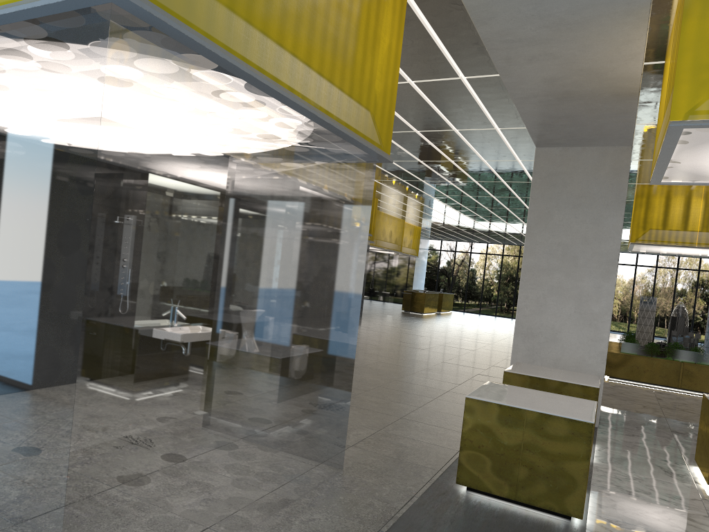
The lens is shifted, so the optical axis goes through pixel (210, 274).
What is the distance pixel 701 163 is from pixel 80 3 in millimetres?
7322

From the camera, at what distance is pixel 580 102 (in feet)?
29.2

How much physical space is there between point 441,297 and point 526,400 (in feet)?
132

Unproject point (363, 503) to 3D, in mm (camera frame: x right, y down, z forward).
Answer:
(1632, 2460, 6372)

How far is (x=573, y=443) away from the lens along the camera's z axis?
6356 mm

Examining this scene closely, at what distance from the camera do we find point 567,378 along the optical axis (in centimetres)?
926

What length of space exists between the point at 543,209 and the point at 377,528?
883 centimetres

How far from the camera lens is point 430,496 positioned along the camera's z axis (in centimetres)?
679

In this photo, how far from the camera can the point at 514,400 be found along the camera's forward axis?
275 inches

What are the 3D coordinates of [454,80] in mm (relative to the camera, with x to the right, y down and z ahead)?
(4166, -3323, 10075)

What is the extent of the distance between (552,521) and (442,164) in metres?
13.0

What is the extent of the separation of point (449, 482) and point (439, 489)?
0.35m

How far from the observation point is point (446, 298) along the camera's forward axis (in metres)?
45.7

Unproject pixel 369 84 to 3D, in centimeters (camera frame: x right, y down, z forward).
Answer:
(174, -209, 647)

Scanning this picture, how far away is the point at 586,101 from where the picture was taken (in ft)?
29.0

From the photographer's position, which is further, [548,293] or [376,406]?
[548,293]

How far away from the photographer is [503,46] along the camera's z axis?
7.14 meters

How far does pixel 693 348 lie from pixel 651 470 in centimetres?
1176

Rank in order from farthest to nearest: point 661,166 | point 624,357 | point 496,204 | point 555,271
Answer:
point 496,204
point 624,357
point 555,271
point 661,166

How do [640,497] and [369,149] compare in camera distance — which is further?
[640,497]

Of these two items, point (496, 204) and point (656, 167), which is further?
point (496, 204)

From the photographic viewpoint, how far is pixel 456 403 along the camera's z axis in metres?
12.1

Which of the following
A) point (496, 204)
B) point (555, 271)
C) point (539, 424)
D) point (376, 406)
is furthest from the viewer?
point (496, 204)
